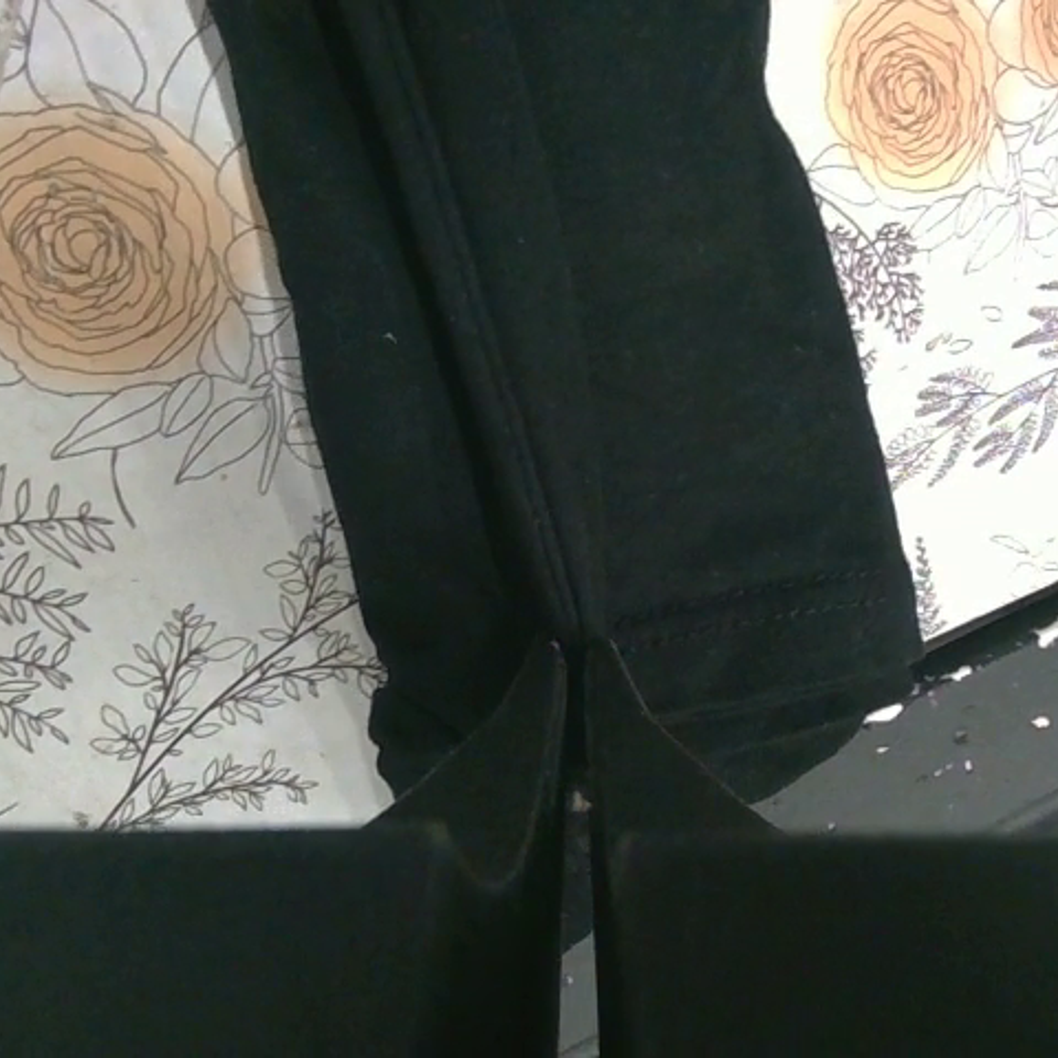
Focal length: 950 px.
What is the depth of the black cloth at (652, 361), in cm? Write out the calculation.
Actual size ~ 9.9 cm
Edge pixels: (317, 435), (844, 319)
Size in pixels = sqrt((844 - 317)**2 + (435 - 319)**2) = 540 px
Distance = focal length * actual size / size in pixels = 950 * 9.9 / 540 = 17.4 cm
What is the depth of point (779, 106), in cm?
17.0
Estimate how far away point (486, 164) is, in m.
0.15
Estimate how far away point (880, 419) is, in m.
0.19
